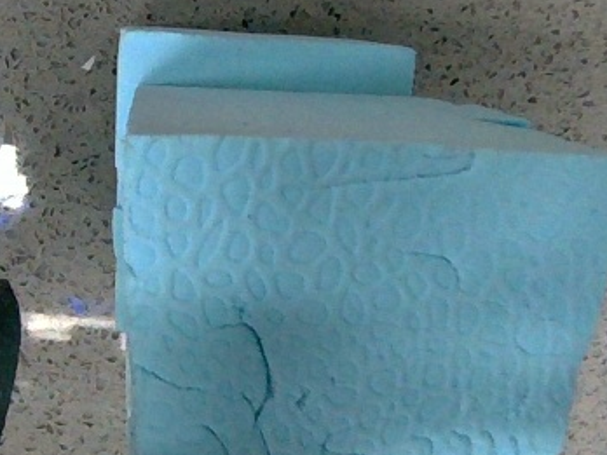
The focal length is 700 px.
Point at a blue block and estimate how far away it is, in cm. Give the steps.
Pixel: (361, 279)
Opposite edges: (130, 338), (581, 356)
Apparent size = sqrt((581 - 130)^2 + (356 - 338)^2) = 451 px
Real size ≈ 5.5 cm
Distance from the camera = focal length * real size / apparent size = 700 * 5.5 / 451 = 8.5 cm
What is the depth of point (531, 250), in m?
0.082
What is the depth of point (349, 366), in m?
0.083
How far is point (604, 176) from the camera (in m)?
0.081
